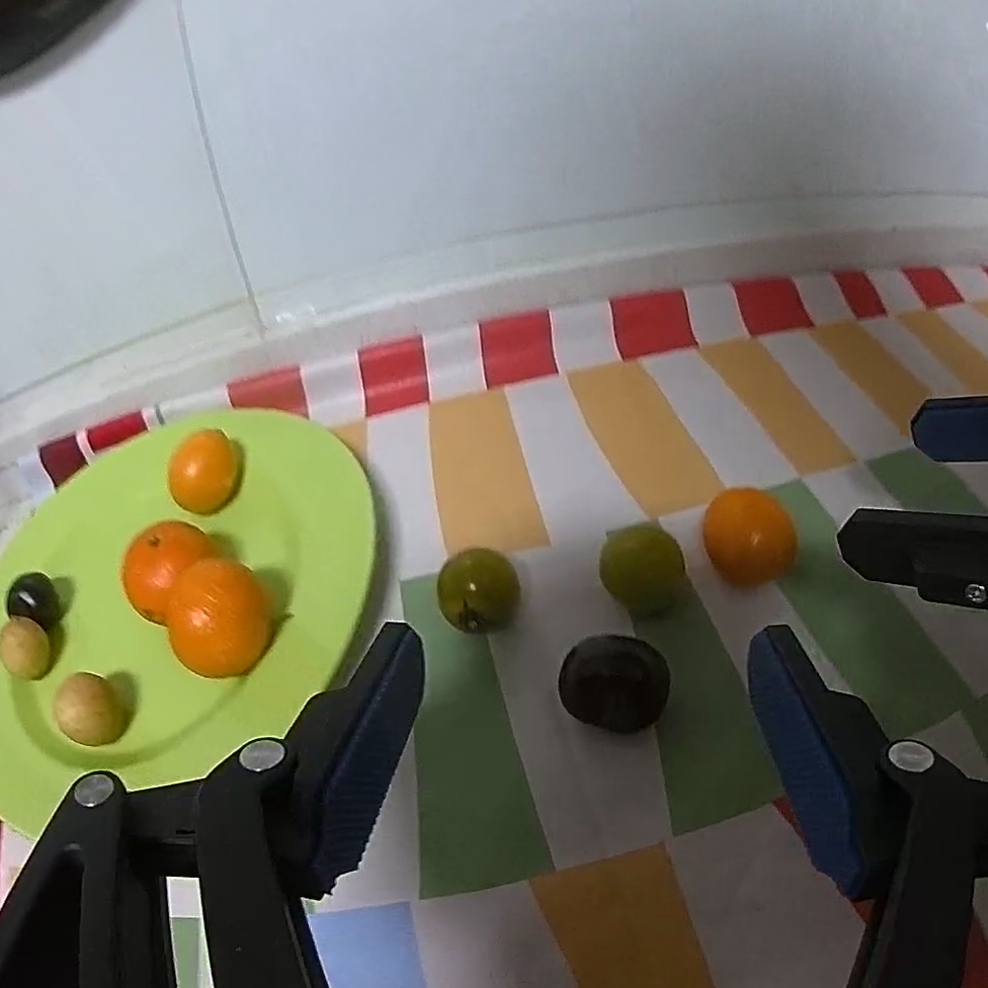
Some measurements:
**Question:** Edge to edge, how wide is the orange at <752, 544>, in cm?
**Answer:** around 2.9 centimetres

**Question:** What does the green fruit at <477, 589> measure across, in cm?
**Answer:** around 2.6 centimetres

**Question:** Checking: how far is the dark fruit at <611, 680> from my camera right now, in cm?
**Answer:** around 15.8 centimetres

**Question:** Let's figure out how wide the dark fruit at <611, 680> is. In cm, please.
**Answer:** around 3.0 centimetres

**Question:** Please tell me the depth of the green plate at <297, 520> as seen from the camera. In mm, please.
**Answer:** around 225 millimetres

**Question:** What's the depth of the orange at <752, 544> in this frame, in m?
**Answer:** around 0.191 metres

